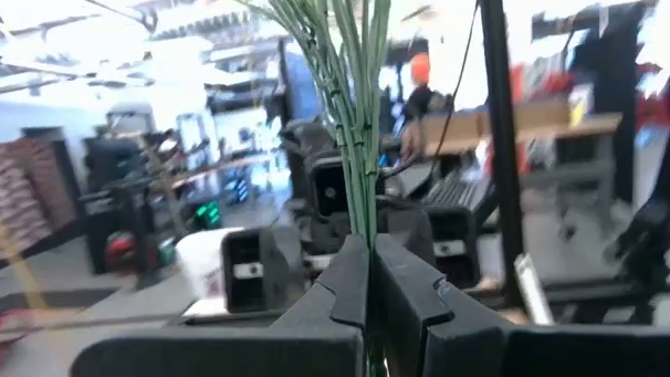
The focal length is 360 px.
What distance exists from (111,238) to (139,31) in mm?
2356

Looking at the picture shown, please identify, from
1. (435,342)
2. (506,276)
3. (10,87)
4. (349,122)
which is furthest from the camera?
(10,87)

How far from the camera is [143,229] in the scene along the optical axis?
3.65 m

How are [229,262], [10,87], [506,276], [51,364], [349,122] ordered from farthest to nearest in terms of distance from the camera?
[10,87]
[51,364]
[506,276]
[229,262]
[349,122]

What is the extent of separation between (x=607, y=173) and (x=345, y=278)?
10.051 feet

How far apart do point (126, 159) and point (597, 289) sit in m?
4.42

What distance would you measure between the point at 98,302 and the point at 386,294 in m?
4.03

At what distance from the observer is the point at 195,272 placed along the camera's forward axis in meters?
2.44

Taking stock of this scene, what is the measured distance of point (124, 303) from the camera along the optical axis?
3200 millimetres

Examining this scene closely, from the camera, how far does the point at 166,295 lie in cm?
326.1

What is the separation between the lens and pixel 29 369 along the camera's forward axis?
236.4cm

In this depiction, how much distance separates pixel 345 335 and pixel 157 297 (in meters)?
3.71

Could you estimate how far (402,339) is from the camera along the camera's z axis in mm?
77

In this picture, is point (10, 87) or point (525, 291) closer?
point (525, 291)

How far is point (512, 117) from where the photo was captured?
611 millimetres

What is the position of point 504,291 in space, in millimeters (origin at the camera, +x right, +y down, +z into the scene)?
(332, 201, 688)

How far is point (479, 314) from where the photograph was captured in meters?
0.06

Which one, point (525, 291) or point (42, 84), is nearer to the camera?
point (525, 291)

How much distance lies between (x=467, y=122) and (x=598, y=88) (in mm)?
1238

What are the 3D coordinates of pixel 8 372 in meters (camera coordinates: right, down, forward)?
(-2.164, 1.217, 2.385)

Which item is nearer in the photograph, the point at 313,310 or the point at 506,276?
the point at 313,310

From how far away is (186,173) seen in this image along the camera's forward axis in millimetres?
4382

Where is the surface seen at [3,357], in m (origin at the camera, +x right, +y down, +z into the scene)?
(-2.370, 1.212, 2.578)
